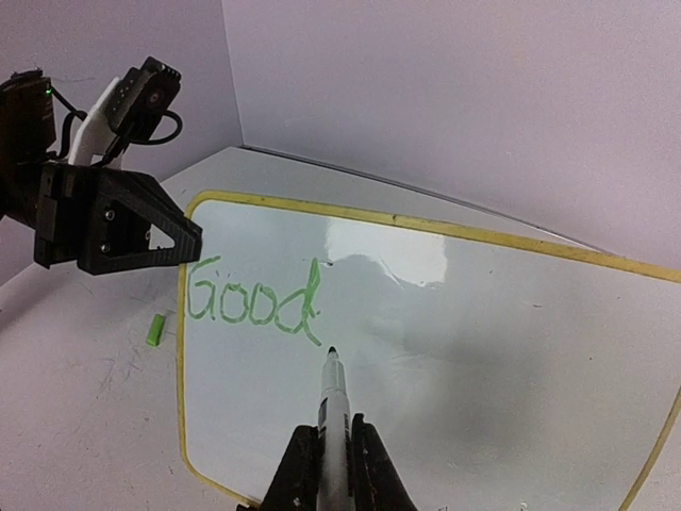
How far does the camera sit from the white marker at (332, 399)?
about 0.110 m
How far is point (35, 319) away from the white marker at (332, 399)?
about 0.515 m
How far is point (482, 118) from me, looking through this camera?
about 0.507 m
Is point (35, 319) nearer than 0.2 m to the camera or not? Return a boolean.
false
How far back from the lens is point (389, 424)?
about 0.175 m
Which lies at the greater depth: point (178, 22) or point (138, 389)?
point (178, 22)
Point (555, 489) is how far from the camera?
about 0.145 m
